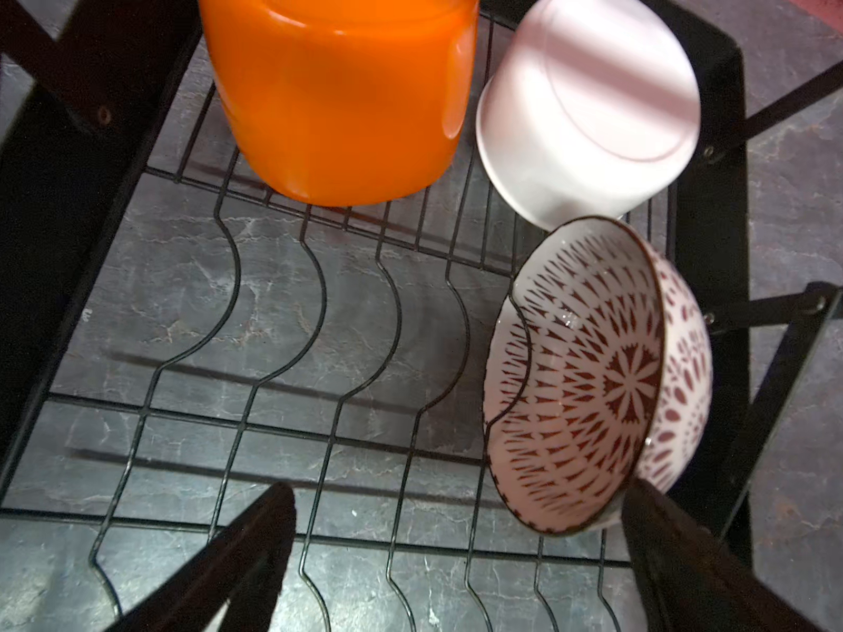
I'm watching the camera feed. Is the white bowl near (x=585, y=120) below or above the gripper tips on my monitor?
Above

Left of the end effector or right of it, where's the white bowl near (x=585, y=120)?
Right

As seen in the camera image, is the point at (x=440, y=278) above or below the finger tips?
Above

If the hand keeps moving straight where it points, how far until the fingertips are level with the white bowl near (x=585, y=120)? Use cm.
10.6 cm

